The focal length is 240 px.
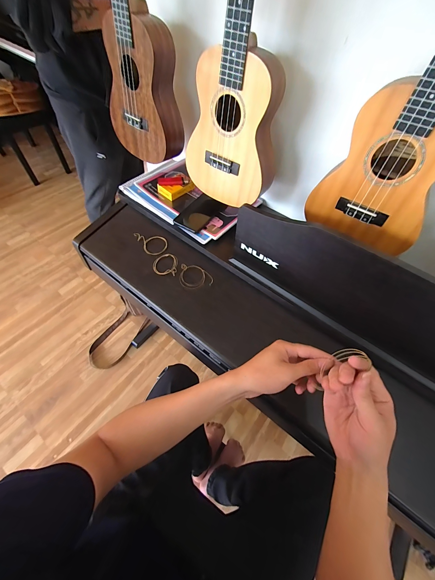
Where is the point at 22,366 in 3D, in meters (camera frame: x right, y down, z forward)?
(-0.942, 0.368, 1.163)

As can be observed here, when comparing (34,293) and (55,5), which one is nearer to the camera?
(55,5)

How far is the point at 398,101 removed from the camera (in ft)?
1.088

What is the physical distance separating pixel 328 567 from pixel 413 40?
72.7 centimetres

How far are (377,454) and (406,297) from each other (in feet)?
0.772

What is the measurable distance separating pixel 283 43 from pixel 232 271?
1.466 ft

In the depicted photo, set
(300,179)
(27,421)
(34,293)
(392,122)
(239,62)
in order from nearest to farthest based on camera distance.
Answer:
(392,122) < (239,62) < (300,179) < (27,421) < (34,293)

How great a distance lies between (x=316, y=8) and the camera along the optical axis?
40.1cm

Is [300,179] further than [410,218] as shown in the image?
Yes

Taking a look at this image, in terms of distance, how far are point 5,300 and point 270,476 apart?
1.576 meters

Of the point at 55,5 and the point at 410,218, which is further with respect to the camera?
the point at 55,5

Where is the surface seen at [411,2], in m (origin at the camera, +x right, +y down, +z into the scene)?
(0.275, -0.407, 0.341)

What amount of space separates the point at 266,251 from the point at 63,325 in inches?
49.18

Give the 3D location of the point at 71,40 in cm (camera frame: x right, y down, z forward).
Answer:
(-43.3, -73.9, 71.3)

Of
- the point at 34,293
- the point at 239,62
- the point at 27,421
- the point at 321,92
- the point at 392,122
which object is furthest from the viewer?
the point at 34,293

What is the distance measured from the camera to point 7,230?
66.82 inches

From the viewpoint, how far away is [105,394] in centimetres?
111.3

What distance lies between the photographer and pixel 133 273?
59.2 centimetres

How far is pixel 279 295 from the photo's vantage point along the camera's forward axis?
52.6cm

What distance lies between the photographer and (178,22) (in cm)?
54.5

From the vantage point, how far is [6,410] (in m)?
1.048

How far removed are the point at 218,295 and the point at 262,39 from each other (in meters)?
0.511

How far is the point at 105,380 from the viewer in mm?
1143
